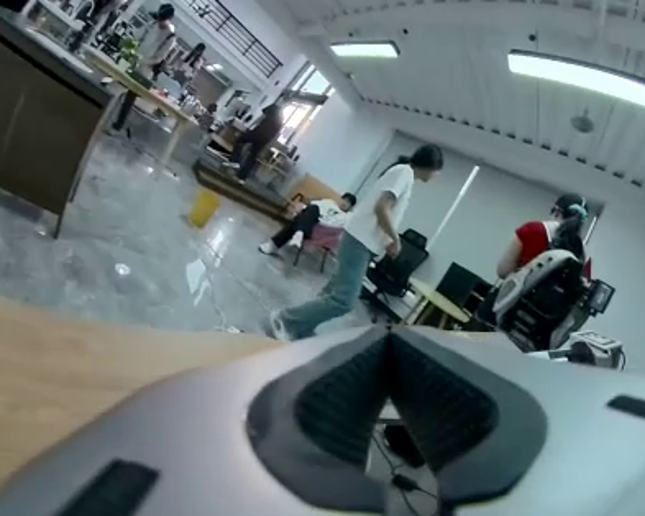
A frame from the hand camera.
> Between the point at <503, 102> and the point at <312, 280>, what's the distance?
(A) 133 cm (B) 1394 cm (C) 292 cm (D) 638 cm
C
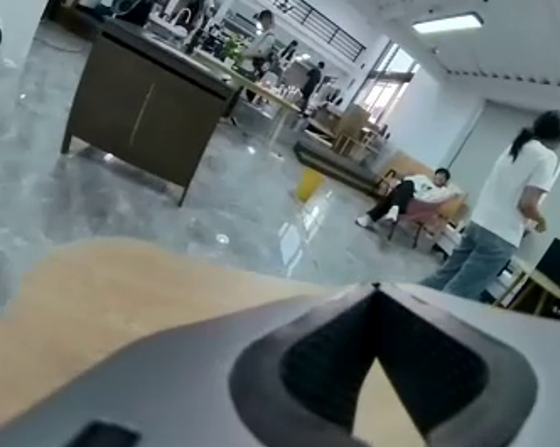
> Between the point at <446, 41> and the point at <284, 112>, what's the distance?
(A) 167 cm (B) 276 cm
B
